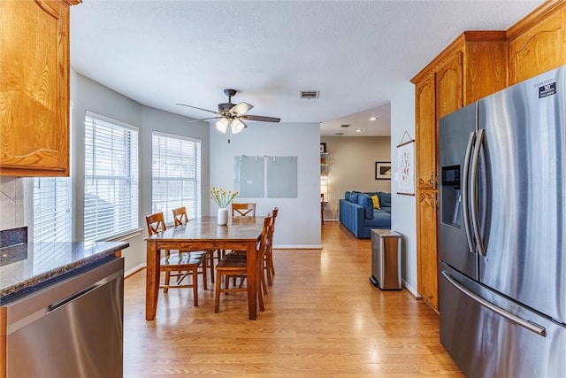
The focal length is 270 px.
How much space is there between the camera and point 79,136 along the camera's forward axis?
2945 millimetres

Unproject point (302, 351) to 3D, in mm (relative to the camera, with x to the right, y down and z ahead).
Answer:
(151, 1229, 2049)

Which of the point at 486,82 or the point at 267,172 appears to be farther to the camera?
the point at 267,172

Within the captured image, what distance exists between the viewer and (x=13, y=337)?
924 mm

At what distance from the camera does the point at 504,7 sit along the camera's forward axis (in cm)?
179

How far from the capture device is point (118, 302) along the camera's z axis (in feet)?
4.80

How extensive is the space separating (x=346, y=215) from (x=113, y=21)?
627 cm

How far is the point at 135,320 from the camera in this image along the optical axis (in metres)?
2.50

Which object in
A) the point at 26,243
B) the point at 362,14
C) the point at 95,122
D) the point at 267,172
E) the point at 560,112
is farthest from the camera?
the point at 267,172

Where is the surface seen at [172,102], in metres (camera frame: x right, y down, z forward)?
(-1.60, -1.25, 3.88)

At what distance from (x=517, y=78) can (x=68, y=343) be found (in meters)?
3.22

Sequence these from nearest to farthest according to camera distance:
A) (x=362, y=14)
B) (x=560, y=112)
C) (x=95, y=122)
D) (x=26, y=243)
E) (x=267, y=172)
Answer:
(x=560, y=112)
(x=26, y=243)
(x=362, y=14)
(x=95, y=122)
(x=267, y=172)

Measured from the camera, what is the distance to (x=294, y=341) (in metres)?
2.17

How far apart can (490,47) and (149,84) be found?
337 centimetres

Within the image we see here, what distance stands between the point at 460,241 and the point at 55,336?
83.9 inches

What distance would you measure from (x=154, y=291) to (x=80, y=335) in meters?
1.40

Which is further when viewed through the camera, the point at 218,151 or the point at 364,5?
the point at 218,151

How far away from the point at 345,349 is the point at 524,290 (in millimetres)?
1286

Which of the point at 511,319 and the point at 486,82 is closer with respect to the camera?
the point at 511,319

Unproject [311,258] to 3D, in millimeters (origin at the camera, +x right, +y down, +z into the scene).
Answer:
(485, 1165, 4555)

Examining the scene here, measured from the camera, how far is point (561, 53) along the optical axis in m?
1.72

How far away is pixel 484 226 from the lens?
58.0 inches

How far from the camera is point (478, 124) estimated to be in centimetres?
153
